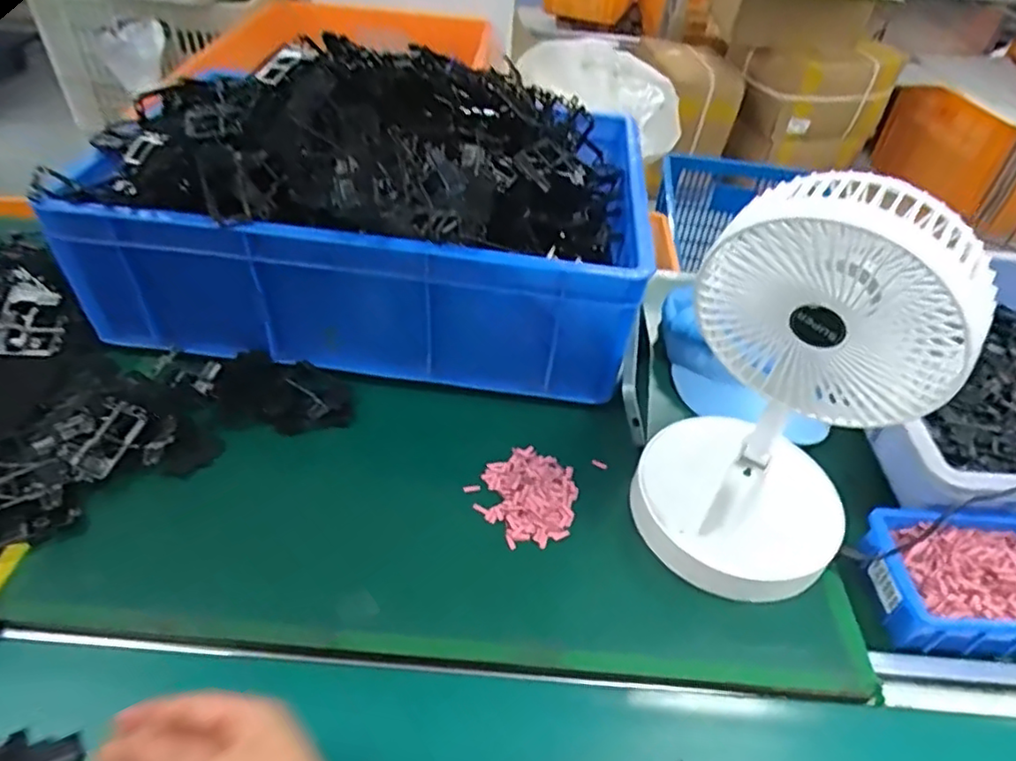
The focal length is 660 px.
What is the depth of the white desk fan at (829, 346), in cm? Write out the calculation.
Edge pixels: (928, 193), (655, 556)
True span: about 31.2 cm
Span in the image = sqrt((928 - 655)^2 + (556 - 193)^2) = 454 px
Depth = focal length * true span / span in the image = 660 * 31.2 / 454 = 45.4 cm
